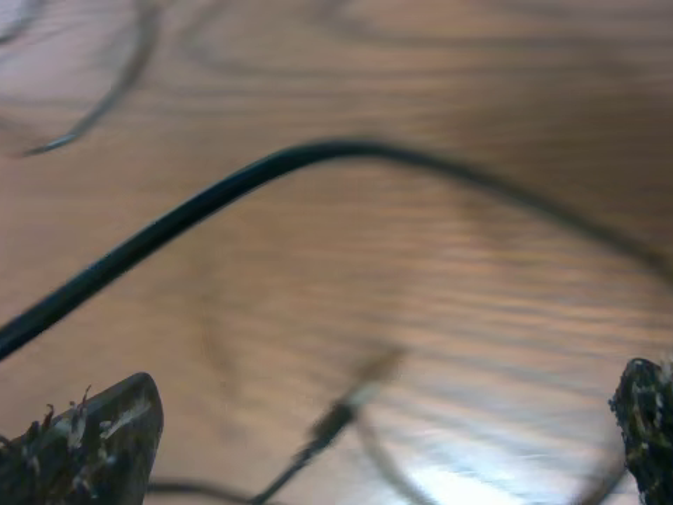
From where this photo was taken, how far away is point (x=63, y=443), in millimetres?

72

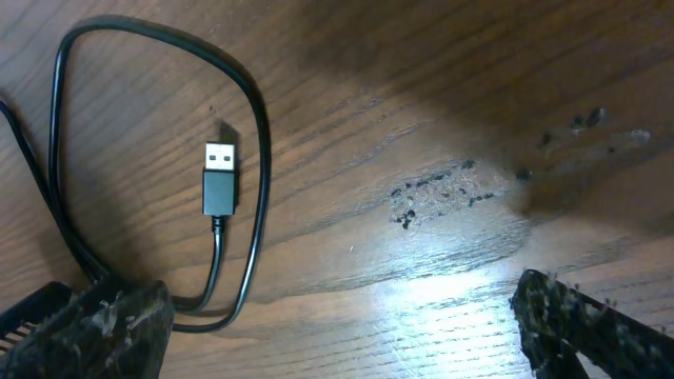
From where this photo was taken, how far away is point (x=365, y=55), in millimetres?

121

